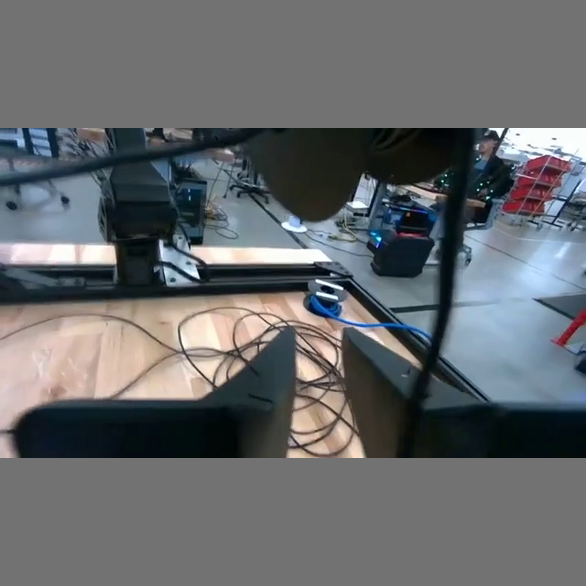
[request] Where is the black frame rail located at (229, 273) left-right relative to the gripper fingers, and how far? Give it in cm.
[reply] 12.0 cm to the left
